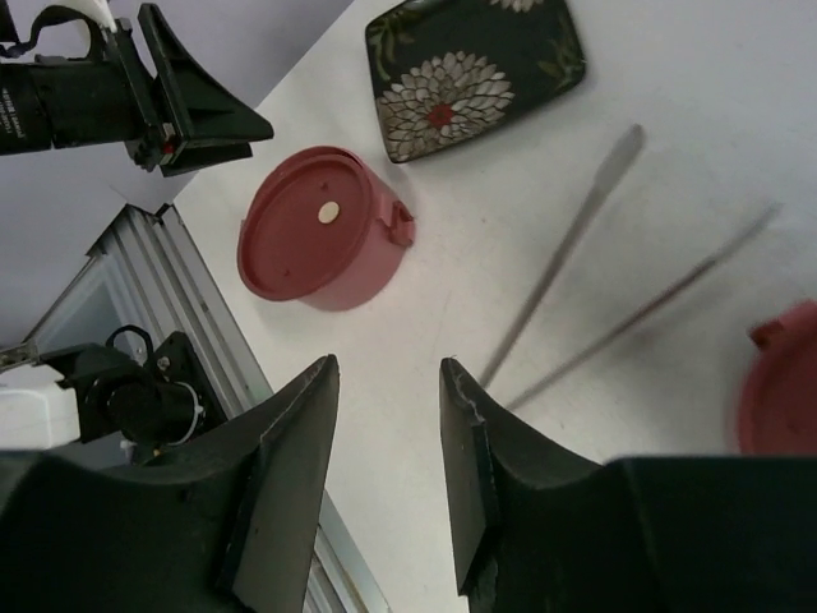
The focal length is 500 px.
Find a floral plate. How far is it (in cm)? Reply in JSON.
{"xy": [461, 67], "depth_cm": 48.8}
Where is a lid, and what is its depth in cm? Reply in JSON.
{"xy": [310, 216], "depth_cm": 44.9}
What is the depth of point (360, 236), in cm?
41.0
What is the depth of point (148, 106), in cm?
36.2
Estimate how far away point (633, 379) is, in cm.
36.3
